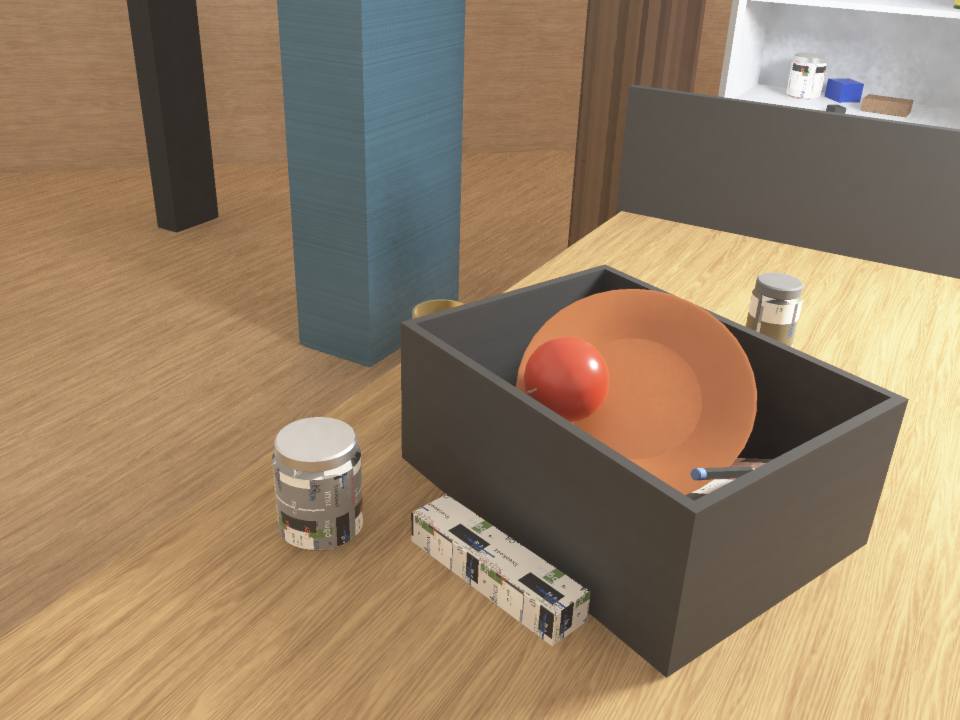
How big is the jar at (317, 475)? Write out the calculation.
True size ≈ 12.7 cm
Edges: (314, 417), (321, 549)
Size in pixels = √((321 − 314)² + (549 − 417)²) = 132 px
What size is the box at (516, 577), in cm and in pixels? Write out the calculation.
True size ≈ 19.3 cm
Edges: (422, 507), (580, 625)
Size in pixels = √((580 − 422)² + (625 − 507)²) = 197 px
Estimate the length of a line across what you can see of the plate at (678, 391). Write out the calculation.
True size ≈ 22.9 cm
Edges: (556, 314), (748, 436)
Size in pixels = √((748 − 556)² + (436 − 314)²) = 227 px
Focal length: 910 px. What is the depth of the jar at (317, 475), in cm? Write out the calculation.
Depth = focal length × true size ÷ size in pixels = 910 × 12.7 ÷ 132 = 87.6 cm
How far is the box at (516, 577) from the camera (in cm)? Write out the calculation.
Depth = focal length × true size ÷ size in pixels = 910 × 19.3 ÷ 197 = 89.2 cm
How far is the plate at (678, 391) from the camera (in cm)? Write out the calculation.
Depth = focal length × true size ÷ size in pixels = 910 × 22.9 ÷ 227 = 91.8 cm
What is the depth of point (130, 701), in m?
0.720
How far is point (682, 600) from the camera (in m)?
0.722
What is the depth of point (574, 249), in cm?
164.5
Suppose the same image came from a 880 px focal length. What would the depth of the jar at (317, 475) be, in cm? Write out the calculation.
Depth = focal length × true size ÷ size in pixels = 880 × 12.7 ÷ 132 = 84.7 cm
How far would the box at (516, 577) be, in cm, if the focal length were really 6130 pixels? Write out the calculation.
Depth = focal length × true size ÷ size in pixels = 6130 × 19.3 ÷ 197 = 600.6 cm
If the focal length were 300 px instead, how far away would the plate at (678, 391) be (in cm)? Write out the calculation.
Depth = focal length × true size ÷ size in pixels = 300 × 22.9 ÷ 227 = 30.3 cm
